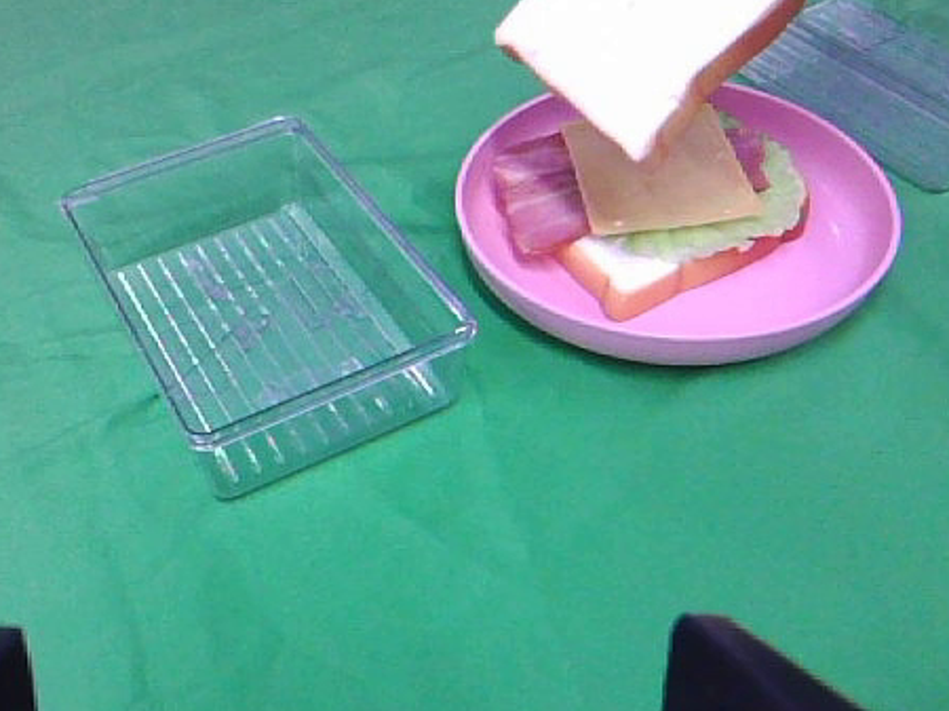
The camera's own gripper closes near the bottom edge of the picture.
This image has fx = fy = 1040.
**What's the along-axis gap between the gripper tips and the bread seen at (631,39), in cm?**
Around 33.5 centimetres forward.

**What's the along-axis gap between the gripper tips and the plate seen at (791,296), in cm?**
Around 38.4 centimetres forward.

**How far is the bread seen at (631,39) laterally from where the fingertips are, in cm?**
11.8 centimetres to the right, approximately.

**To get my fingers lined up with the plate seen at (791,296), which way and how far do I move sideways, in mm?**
Something like 220 millimetres to the right.

